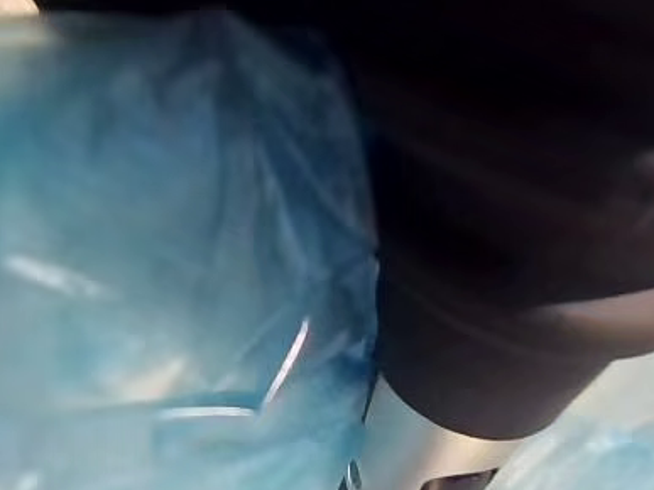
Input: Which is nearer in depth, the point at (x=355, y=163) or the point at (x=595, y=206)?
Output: It's the point at (x=595, y=206).
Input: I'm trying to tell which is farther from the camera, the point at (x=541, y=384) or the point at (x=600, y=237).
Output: That would be the point at (x=541, y=384).
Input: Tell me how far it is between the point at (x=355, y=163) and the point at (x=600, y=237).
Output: That's roughly 57 mm.
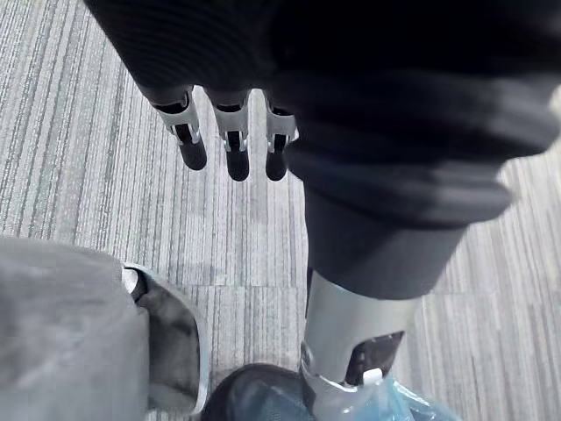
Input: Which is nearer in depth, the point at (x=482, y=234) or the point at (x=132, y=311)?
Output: It's the point at (x=132, y=311).
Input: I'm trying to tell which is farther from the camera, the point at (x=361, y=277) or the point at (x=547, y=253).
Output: That would be the point at (x=547, y=253).
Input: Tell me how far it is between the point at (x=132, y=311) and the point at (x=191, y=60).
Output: That's roughly 202 mm.
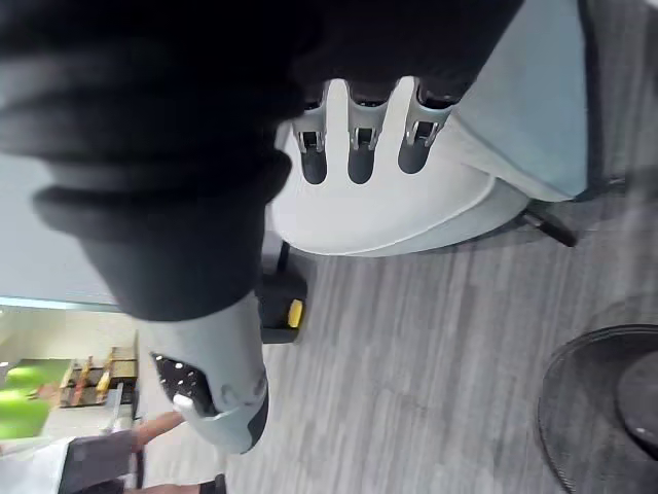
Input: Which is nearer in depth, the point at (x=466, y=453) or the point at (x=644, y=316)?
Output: It's the point at (x=644, y=316).
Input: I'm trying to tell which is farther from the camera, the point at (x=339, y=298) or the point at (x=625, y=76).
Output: That would be the point at (x=339, y=298).
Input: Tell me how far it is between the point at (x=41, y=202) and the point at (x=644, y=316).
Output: That's roughly 717 mm.
